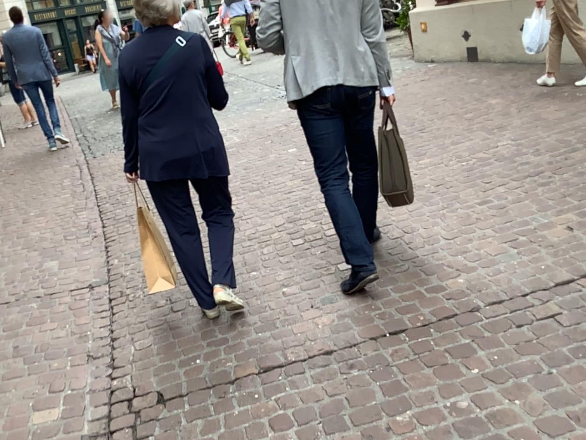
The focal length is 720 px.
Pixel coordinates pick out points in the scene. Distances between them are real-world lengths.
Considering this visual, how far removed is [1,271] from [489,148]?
342 cm

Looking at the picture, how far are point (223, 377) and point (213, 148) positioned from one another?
0.99 m

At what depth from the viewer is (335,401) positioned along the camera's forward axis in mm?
2616

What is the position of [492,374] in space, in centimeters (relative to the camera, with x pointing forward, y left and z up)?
(258, -69, -53)

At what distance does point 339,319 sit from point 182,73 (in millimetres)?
1265

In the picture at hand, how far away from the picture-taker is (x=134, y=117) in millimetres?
3167

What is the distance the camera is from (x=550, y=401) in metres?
2.38

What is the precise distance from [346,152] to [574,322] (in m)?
1.22

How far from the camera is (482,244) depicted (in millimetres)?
3606

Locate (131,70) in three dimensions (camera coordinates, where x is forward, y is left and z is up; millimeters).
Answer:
(3125, 711, 659)

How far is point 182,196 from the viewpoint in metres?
3.34

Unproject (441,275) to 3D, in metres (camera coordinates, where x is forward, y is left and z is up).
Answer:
(3.39, -0.68, -0.25)

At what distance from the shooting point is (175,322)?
11.6 feet

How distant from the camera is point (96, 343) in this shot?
3500mm

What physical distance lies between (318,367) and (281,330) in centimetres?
41

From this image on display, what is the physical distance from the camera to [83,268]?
459 centimetres

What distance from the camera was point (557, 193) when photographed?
4039mm

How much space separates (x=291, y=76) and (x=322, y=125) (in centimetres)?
26
